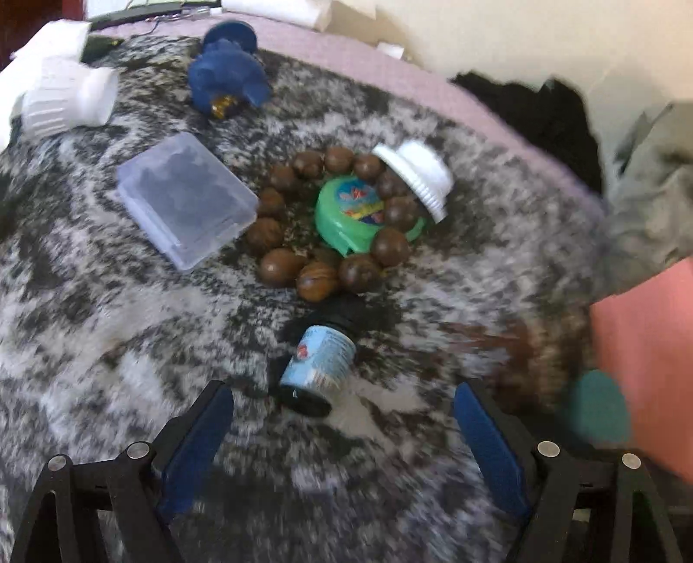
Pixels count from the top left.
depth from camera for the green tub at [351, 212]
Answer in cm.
Approx. 14.8 cm
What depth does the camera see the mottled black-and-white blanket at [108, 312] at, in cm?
Approx. 10.6 cm
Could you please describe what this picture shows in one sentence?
Two dark gripper fingers with blue pads reach over a mottled black-and-white surface holding a small blue-labelled bottle, a loop of brown beads around a green container, a clear plastic box and a few other small items.
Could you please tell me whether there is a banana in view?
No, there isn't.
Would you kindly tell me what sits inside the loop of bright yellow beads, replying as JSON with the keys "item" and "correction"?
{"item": "a green container with a colourful label", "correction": "The beads are brown, not bright yellow."}
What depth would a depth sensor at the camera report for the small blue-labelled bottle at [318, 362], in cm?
Approx. 11.6 cm
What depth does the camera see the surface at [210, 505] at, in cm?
Approx. 8.9 cm
